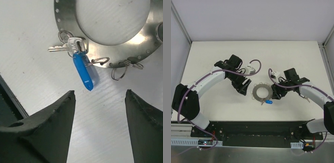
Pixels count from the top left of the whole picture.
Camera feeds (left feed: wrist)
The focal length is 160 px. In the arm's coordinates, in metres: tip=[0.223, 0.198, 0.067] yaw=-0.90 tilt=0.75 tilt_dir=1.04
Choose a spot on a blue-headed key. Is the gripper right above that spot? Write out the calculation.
Blue-headed key: at (83, 71)
Going straight down, the gripper lands at: (114, 80)
Gap right in the picture: about -0.036 m
Gap up in the picture: about 0.011 m
Picture right, in the arm's axes = (cos(yaw), sin(yaw)) = (cos(-0.90), sin(-0.90)) = (0.622, -0.783)
Picture up, in the arm's axes = (-sin(yaw), cos(yaw)) = (0.783, 0.622)
Move = gap right * picture right + gap up * picture up = -0.036 * (0.622, -0.783) + 0.011 * (0.783, 0.622) = (-0.014, 0.035) m
Goal = tip + move = (0.223, 0.198) + (-0.014, 0.035) = (0.209, 0.233) m
Distance to move = sqrt((-0.014)^2 + 0.035^2) = 0.038 m
Lined up (within 0.02 m)? 0.038 >= 0.02, so no
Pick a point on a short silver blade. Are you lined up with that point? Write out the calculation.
Short silver blade: at (59, 49)
Going straight down, the gripper lands at: (114, 80)
Gap right in the picture: about -0.075 m
Gap up in the picture: about 0.038 m
Picture right, in the arm's axes = (cos(yaw), sin(yaw)) = (cos(-0.90), sin(-0.90)) = (0.622, -0.783)
Picture up, in the arm's axes = (-sin(yaw), cos(yaw)) = (0.783, 0.622)
Move = gap right * picture right + gap up * picture up = -0.075 * (0.622, -0.783) + 0.038 * (0.783, 0.622) = (-0.017, 0.082) m
Goal = tip + move = (0.223, 0.198) + (-0.017, 0.082) = (0.206, 0.280) m
Distance to move = sqrt((-0.017)^2 + 0.082^2) = 0.084 m
Lined up (within 0.02 m)? 0.084 >= 0.02, so no
